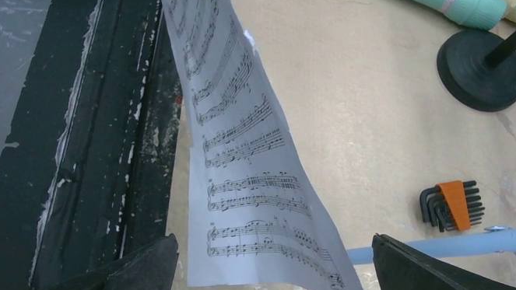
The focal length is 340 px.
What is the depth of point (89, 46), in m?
0.35
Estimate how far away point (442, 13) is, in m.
0.43
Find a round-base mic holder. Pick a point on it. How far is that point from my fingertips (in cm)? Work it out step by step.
Where the fingertips would meet: at (274, 245), depth ~ 14.6 cm
Round-base mic holder: at (486, 87), depth ~ 38.8 cm
Ahead = object depth - fingertip depth = 38.8 - 14.6 = 24.2 cm
Right of the fingertips ~ 24.1 cm
Down from the fingertips ~ -12.2 cm
Total distance = sqrt(ahead**2 + right**2 + down**2) = sqrt(24.2**2 + 24.1**2 + (-12.2)**2) = 36.3 cm
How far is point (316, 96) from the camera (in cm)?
37.3
